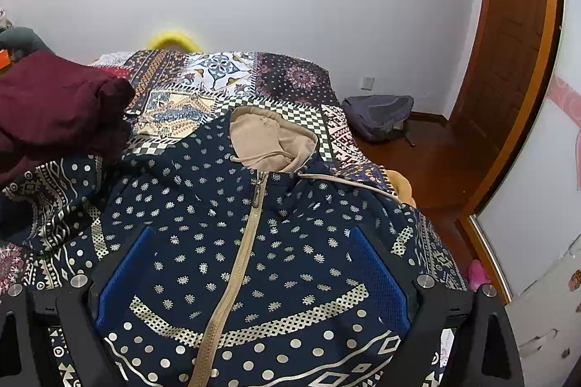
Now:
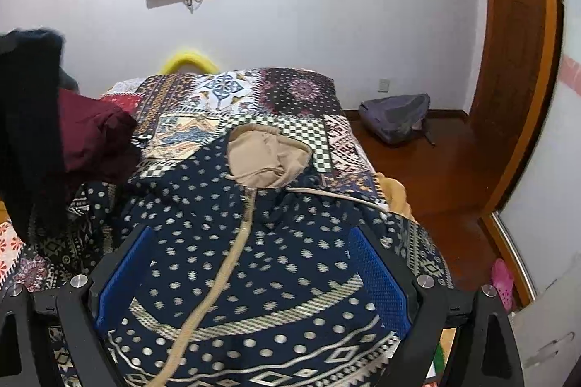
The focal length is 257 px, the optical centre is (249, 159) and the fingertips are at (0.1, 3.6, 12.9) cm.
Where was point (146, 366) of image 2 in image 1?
[167, 382]
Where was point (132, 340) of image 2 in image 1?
[143, 350]
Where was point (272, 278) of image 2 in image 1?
[300, 269]
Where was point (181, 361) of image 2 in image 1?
[211, 373]
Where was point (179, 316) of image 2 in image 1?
[196, 318]
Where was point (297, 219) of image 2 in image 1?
[313, 207]
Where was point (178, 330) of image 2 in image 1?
[200, 334]
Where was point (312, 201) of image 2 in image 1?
[327, 188]
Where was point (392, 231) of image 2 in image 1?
[411, 221]
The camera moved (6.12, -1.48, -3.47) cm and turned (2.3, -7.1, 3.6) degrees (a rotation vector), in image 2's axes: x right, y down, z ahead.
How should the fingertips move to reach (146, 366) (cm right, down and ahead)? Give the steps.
In image 1: (167, 382)
Lens distortion: too large to triangulate
Depth by eye: about 16.6 cm
Right of the camera: about -9.7 cm
Down from the camera: about 19.5 cm
From the fingertips = (right, down, depth) - fingertips = (-9.7, 19.5, 16.6) - (0.1, 3.6, 12.9) = (-9.8, 15.9, 3.7) cm
Between the fingers? no
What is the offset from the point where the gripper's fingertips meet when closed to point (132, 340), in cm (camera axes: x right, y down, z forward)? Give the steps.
In image 1: (143, 350)
Lens distortion: too large to triangulate
Depth by eye: about 19.3 cm
Right of the camera: about -12.0 cm
Down from the camera: about 18.6 cm
From the fingertips = (right, down, depth) - fingertips = (-12.0, 18.6, 19.3) - (0.1, 3.6, 12.9) = (-12.1, 15.0, 6.4) cm
Between the fingers? no
